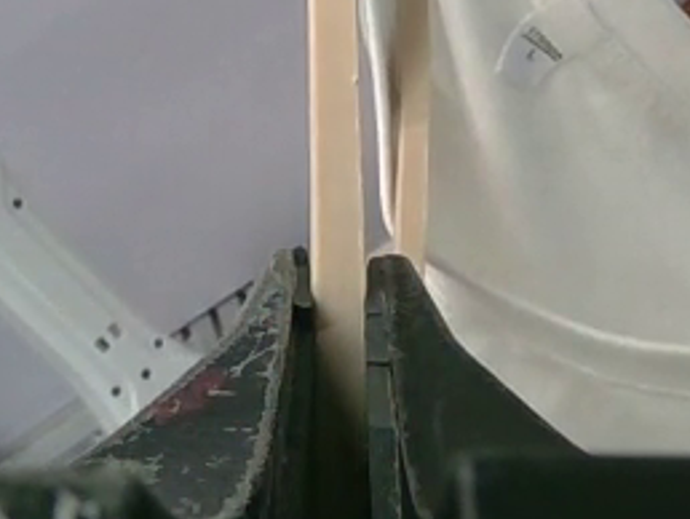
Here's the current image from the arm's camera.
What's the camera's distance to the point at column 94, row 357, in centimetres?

Roughly 57.5 cm from the viewpoint.

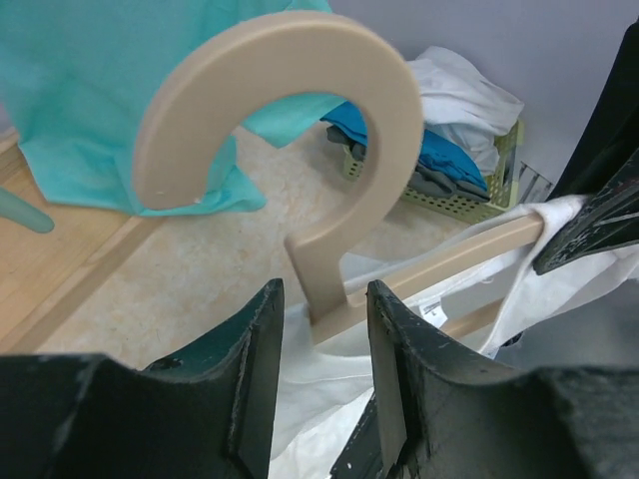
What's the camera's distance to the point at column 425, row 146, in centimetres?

Roughly 61.9 cm from the viewpoint.

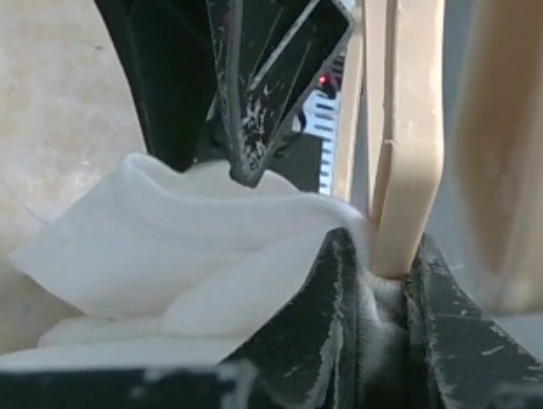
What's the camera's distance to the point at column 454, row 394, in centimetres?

Roughly 6.8 cm from the viewpoint.

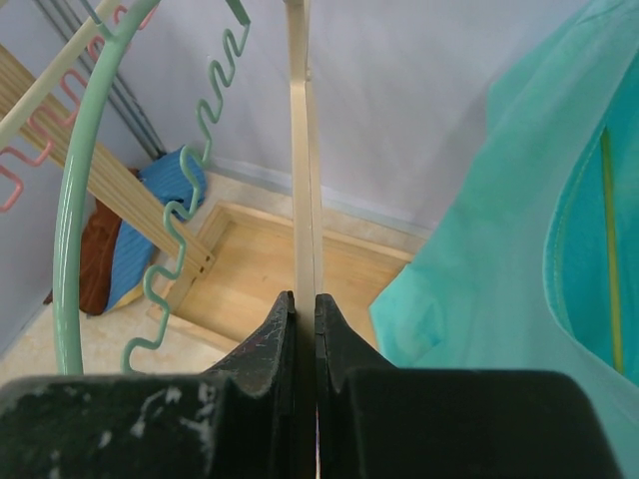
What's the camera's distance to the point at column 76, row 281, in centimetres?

Roughly 17.9 cm from the viewpoint.

